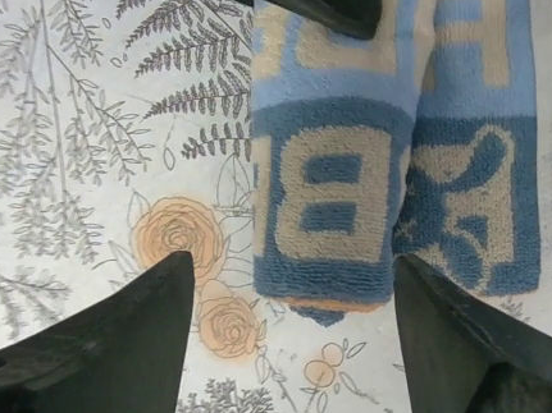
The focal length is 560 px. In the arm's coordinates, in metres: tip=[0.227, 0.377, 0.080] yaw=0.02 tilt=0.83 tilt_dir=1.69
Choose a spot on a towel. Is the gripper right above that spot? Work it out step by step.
Towel: pixel (416, 122)
Where the gripper would land: (302, 248)
Error right in the picture ~ 0.038 m
Error up in the picture ~ 0.041 m
Picture right, in the arm's axes = (cos(yaw), sin(yaw)) = (cos(0.02), sin(0.02)) = (1.000, 0.020)
Picture up, in the arm's axes = (-sin(yaw), cos(yaw)) = (-0.020, 1.000)
Move = error right * picture right + error up * picture up = 0.038 * (1.000, 0.020) + 0.041 * (-0.020, 1.000) = (0.037, 0.042) m
New position = tip + move = (0.227, 0.377) + (0.037, 0.042) = (0.264, 0.419) m
Length of the move = sqrt(0.037**2 + 0.042**2) = 0.056 m
Lined up (within 0.02 m)? 0.056 >= 0.02, so no
